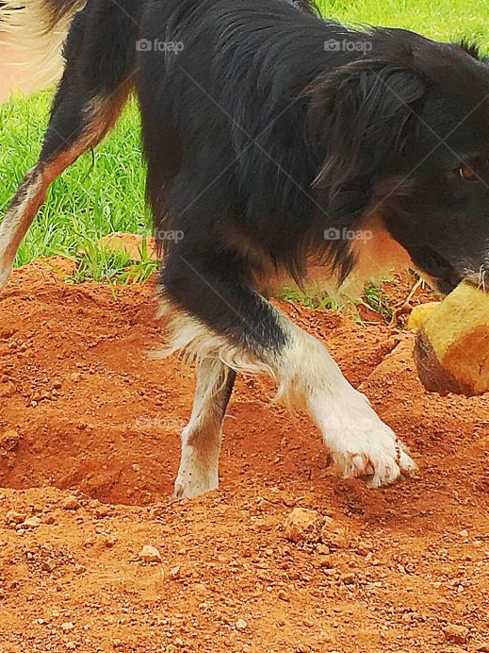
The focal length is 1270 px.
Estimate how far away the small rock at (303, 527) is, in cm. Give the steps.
Edge pixels: (282, 526), (323, 526)
True size ≈ 8.6 cm
Size in pixels = 323 − 282 = 41 px
Distance from the camera = focal length × true size / size in pixels = 1270 × 8.6 / 41 = 266.4 cm
